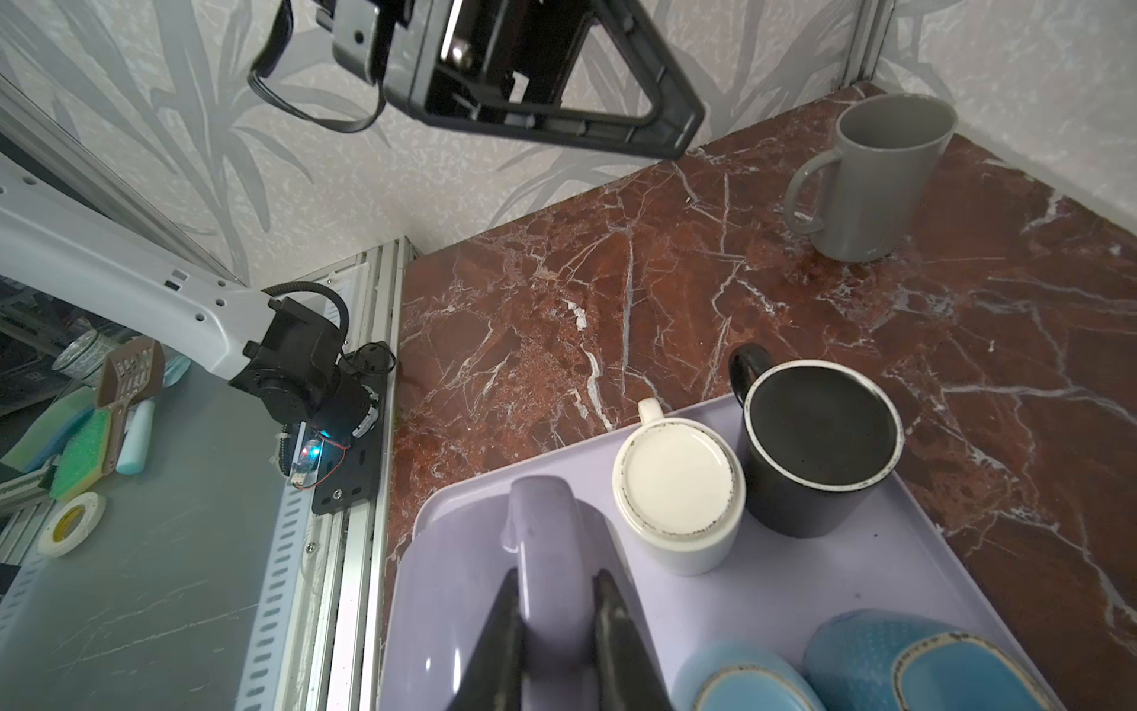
Would the grey mug at (894, 131) be too wide to fit between fingers spread 7 inches apart?
Nope
On screen, must the light blue mug at (882, 660) move down or up to reach the grey mug at (894, 131)?
Up
With respect to the black mug at (823, 433), does the light blue mug at (882, 660) appear down or up in the frame?
Down
Answer farther or closer: relative to the camera, which way must the black mug at (823, 433) move to reach the grey mug at (894, 131)?
Farther
Which is it for the grey mug at (894, 131) to reach the light blue mug at (882, 660): farther from the camera, or closer to it?
Closer
